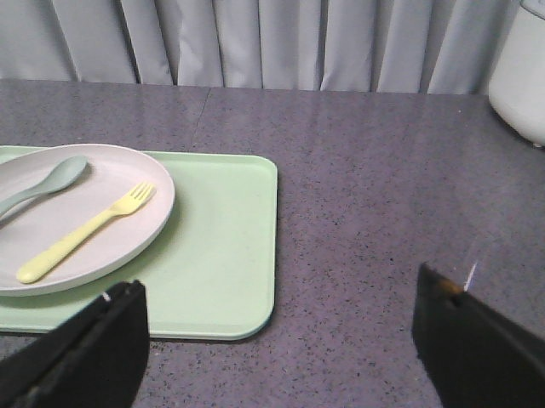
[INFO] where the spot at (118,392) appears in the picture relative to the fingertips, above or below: below
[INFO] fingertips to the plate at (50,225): 39cm
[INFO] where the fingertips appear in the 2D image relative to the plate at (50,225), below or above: below
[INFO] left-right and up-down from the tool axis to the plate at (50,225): left by 23cm; down by 11cm
